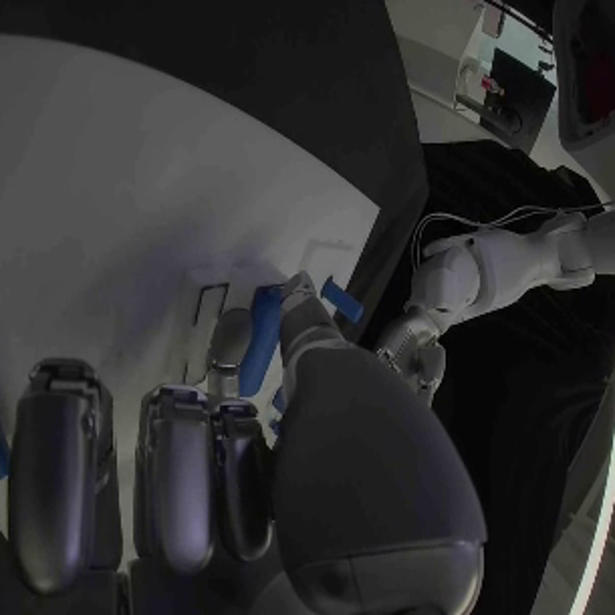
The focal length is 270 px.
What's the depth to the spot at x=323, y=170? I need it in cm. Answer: 20.0 centimetres.
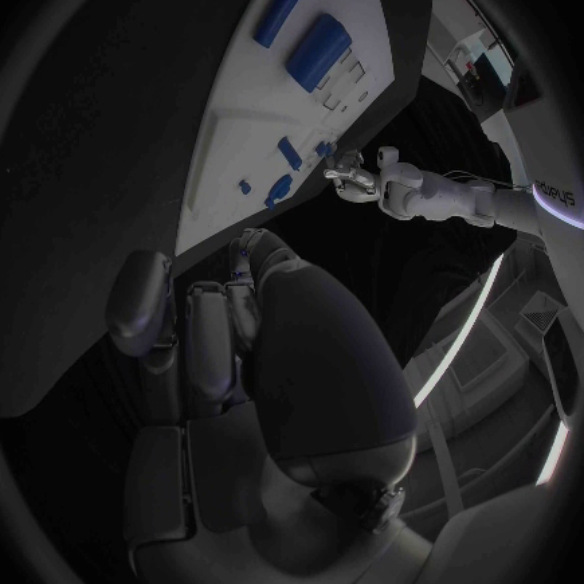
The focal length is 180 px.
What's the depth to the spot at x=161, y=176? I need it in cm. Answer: 12.5 centimetres.
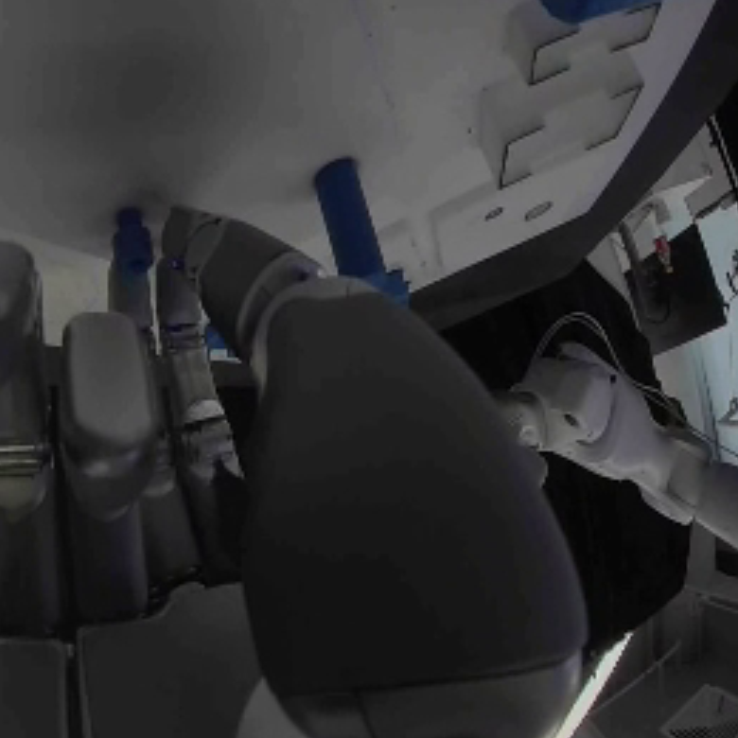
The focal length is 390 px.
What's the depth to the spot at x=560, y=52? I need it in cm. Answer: 10.7 centimetres.
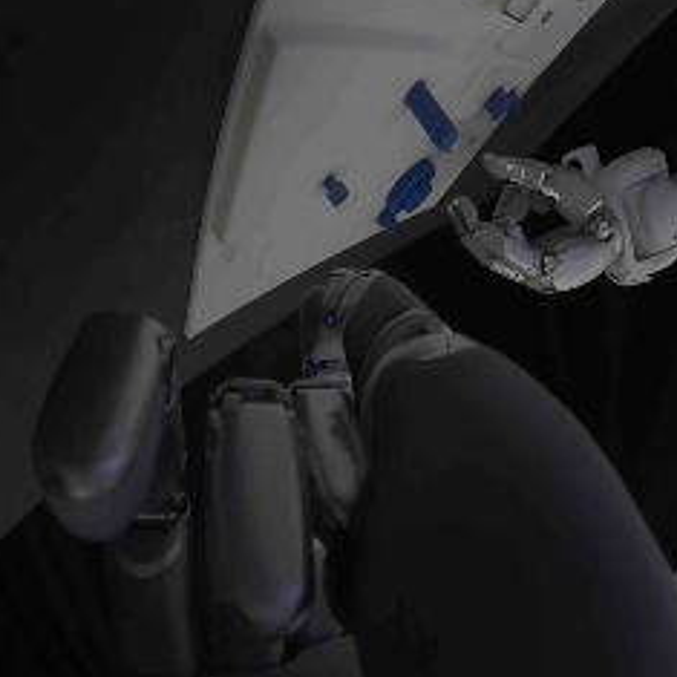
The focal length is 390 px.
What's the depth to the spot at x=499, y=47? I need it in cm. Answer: 26.0 centimetres.
